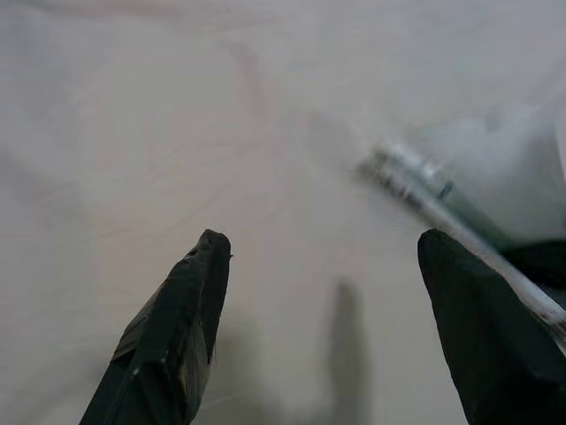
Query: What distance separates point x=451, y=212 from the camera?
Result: 18.7 centimetres
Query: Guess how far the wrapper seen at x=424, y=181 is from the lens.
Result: 19.7 centimetres
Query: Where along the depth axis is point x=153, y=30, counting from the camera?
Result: 28.2 centimetres
